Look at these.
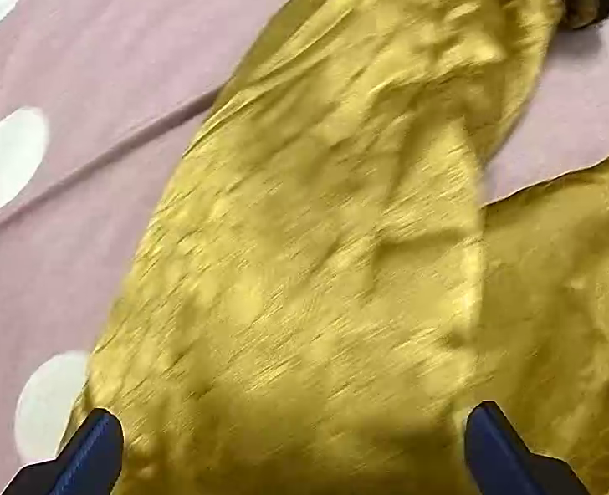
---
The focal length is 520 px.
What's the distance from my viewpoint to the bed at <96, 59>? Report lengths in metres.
0.314 meters
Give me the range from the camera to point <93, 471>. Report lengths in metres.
0.097 meters
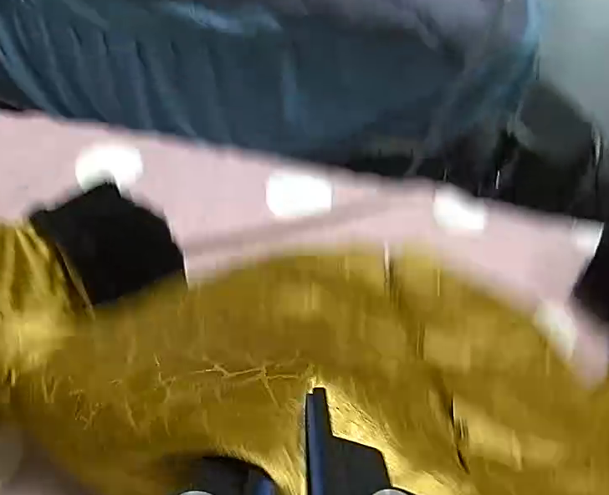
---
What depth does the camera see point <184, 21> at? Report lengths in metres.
0.948 meters
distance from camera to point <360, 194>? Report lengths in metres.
0.578 meters
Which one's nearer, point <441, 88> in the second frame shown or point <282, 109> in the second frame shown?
point <441, 88> in the second frame shown
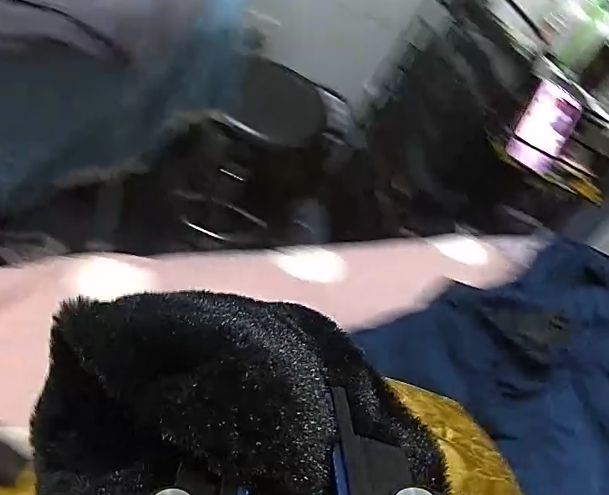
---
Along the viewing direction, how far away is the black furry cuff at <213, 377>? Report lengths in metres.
0.091 meters
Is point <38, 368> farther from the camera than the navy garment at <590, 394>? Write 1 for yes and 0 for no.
0
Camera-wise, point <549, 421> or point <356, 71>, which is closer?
point <549, 421>
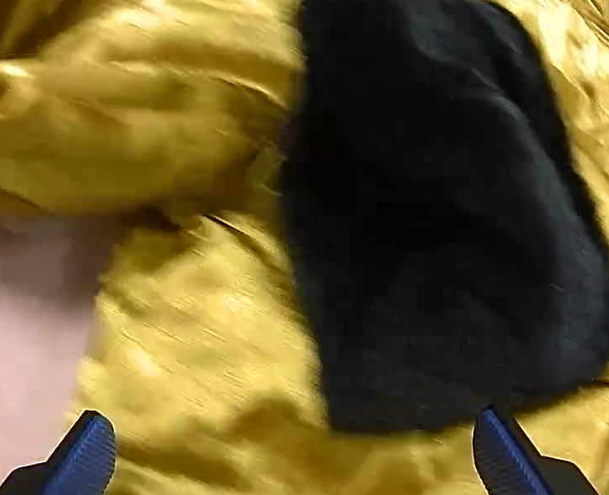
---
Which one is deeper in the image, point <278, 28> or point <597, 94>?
point <597, 94>
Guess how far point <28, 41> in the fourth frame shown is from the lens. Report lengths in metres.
0.191 meters
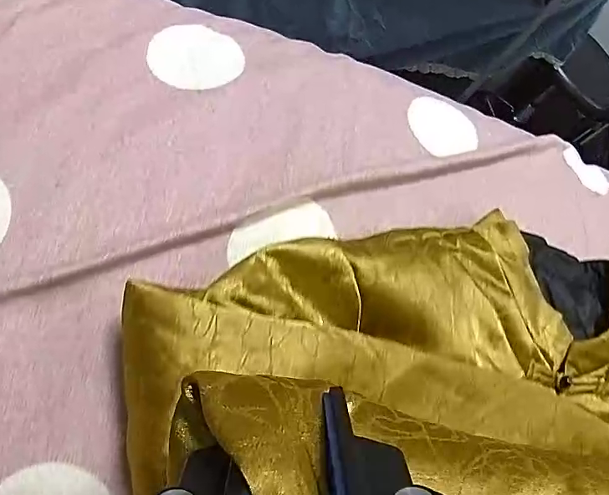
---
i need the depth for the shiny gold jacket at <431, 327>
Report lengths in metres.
0.273 meters
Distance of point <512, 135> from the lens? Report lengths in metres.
0.436 meters
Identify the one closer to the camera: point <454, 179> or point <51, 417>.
point <51, 417>
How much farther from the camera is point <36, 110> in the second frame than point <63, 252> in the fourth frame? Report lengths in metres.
1.097 meters
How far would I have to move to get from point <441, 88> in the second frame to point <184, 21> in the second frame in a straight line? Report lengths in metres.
0.521 meters
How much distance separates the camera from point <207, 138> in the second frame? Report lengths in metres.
1.170 meters
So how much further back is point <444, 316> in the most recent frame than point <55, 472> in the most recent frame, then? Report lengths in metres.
0.073 meters
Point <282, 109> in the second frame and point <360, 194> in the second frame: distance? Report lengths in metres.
0.528 meters
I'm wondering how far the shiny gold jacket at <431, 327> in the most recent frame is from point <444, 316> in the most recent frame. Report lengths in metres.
0.011 meters
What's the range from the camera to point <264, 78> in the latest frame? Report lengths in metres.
0.352 meters
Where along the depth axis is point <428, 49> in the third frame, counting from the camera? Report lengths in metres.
1.151 meters
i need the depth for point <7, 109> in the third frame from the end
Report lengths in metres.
0.678 meters
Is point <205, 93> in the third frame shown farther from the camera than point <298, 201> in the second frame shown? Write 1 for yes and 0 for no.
1
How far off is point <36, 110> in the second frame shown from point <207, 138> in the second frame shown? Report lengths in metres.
0.579 meters
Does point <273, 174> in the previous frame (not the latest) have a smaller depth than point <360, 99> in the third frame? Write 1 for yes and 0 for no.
1
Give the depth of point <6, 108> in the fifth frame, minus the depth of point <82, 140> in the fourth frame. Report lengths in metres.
0.118 meters
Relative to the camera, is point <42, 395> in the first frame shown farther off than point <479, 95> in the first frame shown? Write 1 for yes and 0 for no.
1
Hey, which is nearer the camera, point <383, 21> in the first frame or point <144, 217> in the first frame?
point <383, 21> in the first frame
